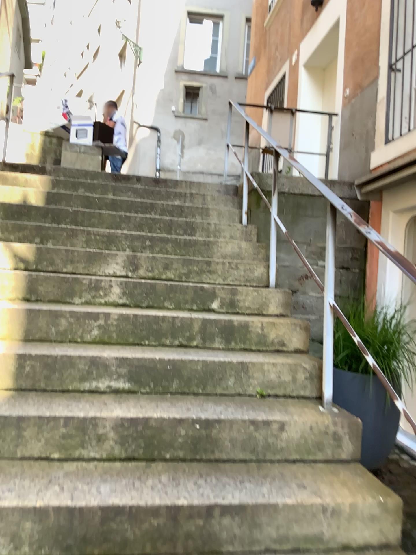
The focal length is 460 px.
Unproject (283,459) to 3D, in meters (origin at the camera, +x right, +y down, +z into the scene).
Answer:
(0.30, 0.73, 1.82)

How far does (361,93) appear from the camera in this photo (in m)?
4.50

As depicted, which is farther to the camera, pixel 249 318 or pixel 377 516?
pixel 249 318

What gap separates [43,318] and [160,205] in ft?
6.31

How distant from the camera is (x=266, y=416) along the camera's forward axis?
185cm

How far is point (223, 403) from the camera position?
2.00 meters

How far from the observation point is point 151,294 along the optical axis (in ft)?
8.87

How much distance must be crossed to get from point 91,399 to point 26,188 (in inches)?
107

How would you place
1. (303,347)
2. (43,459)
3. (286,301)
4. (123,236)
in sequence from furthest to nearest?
1. (123,236)
2. (286,301)
3. (303,347)
4. (43,459)

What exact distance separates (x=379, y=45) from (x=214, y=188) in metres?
2.02

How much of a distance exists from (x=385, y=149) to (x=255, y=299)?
2.11m

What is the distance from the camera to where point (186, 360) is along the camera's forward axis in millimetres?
2215

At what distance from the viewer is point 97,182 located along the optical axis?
14.6 ft

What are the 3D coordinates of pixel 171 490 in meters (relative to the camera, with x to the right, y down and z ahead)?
(-0.13, 0.71, 1.53)

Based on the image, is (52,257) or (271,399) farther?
(52,257)

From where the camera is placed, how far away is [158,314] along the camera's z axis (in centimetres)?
253

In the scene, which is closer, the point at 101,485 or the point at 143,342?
the point at 101,485

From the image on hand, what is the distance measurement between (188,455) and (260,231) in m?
2.44

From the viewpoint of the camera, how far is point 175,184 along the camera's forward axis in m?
4.56

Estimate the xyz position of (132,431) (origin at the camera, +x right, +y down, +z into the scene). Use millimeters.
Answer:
(-289, 586, 1733)

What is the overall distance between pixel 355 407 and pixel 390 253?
1.69 metres

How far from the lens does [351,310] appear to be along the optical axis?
3180 millimetres

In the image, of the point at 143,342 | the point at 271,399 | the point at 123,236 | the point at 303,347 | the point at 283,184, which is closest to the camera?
the point at 271,399
